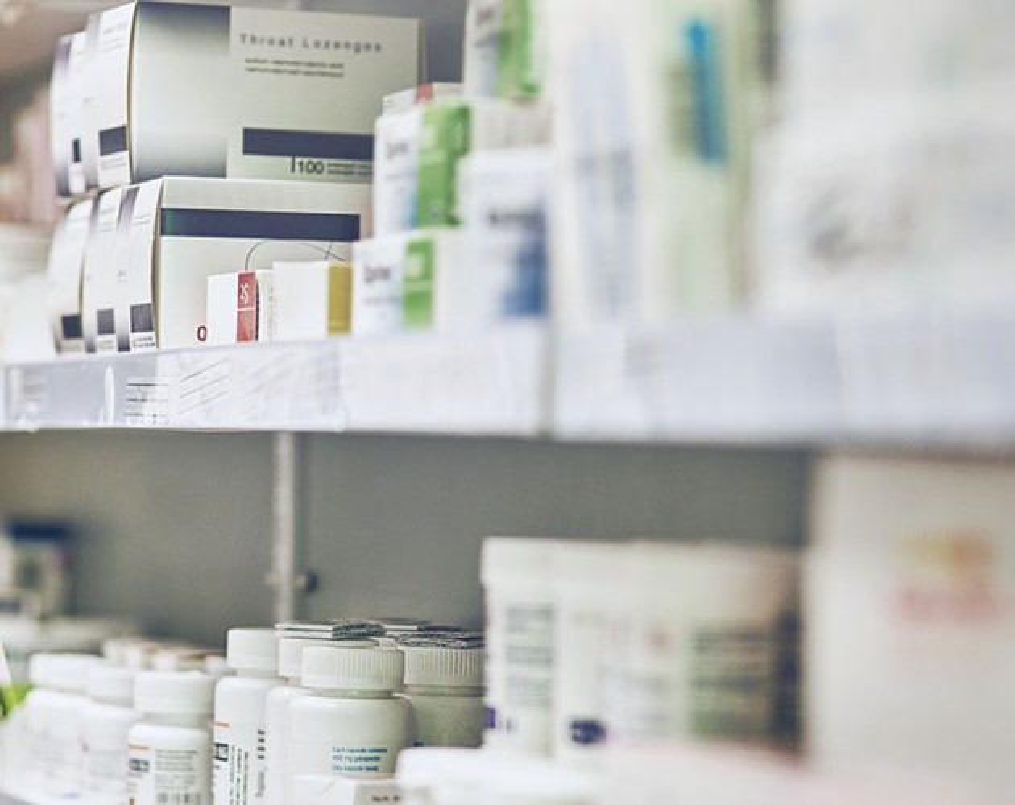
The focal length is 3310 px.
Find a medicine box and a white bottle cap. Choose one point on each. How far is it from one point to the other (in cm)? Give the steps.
Medicine box: pixel (221, 245), depth ≈ 148.4 cm
White bottle cap: pixel (352, 667), depth ≈ 137.9 cm
Offset across the image ≈ 19.2 cm
Depth offset = 148.4 − 137.9 = 10.5 cm
Distance = √(offset across the image² + depth offset²) = √(19.2² + 10.5²) = 21.9 cm
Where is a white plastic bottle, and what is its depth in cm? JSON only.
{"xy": [519, 643], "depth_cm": 116.8}
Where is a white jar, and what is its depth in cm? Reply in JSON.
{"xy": [582, 648], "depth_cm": 113.4}
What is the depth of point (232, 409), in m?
1.31
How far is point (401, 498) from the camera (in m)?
1.65
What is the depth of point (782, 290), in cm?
99.5
